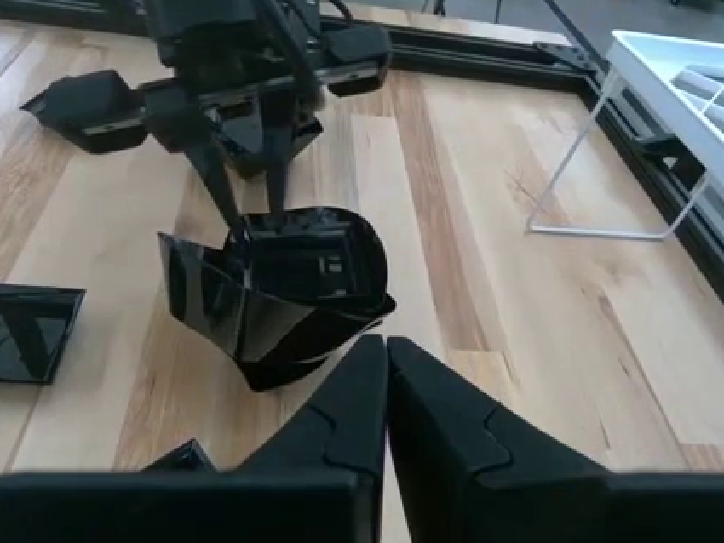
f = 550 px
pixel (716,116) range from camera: 298 millimeters
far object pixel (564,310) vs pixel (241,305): pixel (564,310)
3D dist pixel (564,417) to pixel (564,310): 89 millimeters
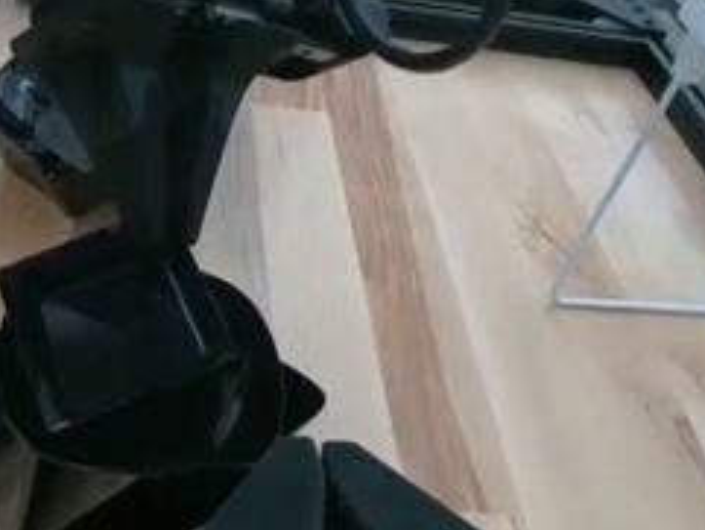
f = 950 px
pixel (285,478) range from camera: 92 millimeters
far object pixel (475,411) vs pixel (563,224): pixel (563,224)
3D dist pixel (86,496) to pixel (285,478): 170 millimeters
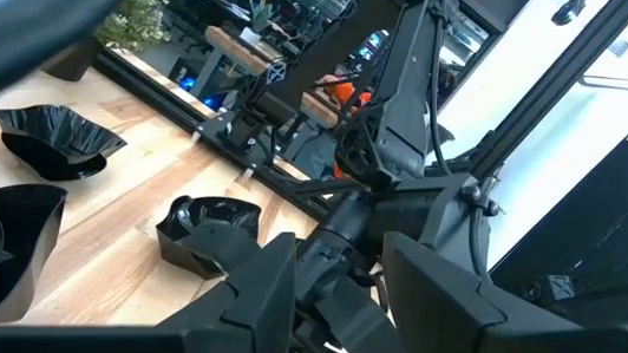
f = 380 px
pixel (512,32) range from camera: 4233 millimeters
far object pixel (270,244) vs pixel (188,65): pixel (188,65)
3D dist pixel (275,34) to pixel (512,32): 3214 millimeters
